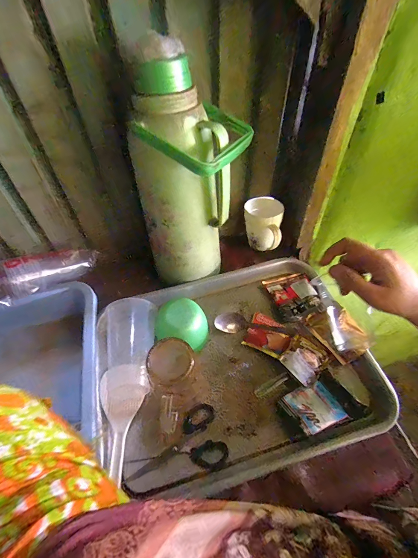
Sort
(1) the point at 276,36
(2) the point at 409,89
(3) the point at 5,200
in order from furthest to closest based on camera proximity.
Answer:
(2) the point at 409,89 → (3) the point at 5,200 → (1) the point at 276,36

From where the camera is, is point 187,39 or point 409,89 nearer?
point 187,39

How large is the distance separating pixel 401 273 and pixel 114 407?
1.357 feet

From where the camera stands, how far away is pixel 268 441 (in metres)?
0.400

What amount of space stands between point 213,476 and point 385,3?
24.65 inches

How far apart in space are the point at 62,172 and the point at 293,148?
416 millimetres

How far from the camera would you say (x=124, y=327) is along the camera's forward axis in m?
0.446

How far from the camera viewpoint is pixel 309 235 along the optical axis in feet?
1.914

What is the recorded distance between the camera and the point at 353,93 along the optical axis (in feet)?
1.253

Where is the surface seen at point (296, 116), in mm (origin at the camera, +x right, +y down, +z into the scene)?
(157, -291, 484)

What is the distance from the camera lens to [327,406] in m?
0.394

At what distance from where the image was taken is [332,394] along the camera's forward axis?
16.02 inches

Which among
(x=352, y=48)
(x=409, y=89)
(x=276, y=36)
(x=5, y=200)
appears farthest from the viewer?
(x=409, y=89)

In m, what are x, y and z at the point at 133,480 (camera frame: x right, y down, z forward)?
(-0.101, 0.268, 0.362)

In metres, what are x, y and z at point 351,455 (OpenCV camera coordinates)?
(0.194, 0.241, 0.371)

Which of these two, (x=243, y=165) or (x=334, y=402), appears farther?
(x=243, y=165)

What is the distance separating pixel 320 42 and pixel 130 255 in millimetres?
463

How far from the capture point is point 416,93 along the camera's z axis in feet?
1.735

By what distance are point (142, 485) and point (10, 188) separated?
510 mm

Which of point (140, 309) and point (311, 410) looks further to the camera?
point (140, 309)

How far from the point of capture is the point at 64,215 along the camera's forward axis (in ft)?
1.707

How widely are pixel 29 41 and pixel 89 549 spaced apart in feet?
1.702

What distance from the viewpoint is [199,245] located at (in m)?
0.480
